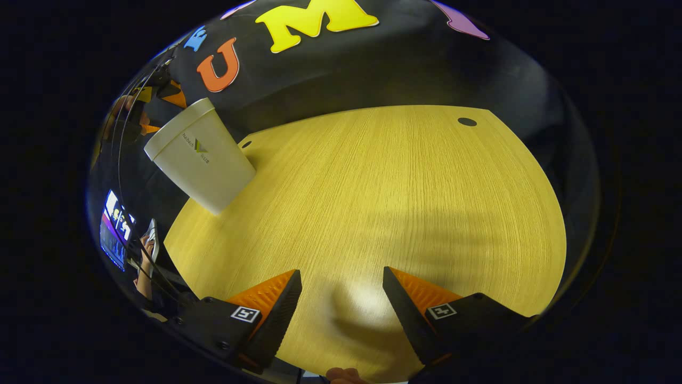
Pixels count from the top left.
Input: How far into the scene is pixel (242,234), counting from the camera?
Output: 29.4 centimetres
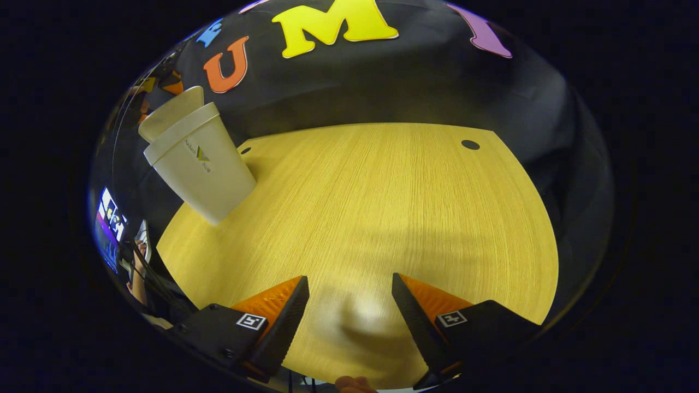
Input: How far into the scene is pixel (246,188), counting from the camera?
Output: 39.0 centimetres
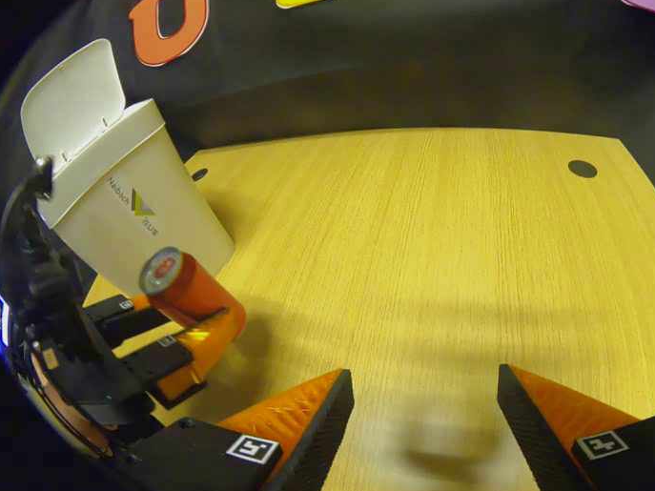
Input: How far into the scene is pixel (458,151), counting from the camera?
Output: 47.7 centimetres
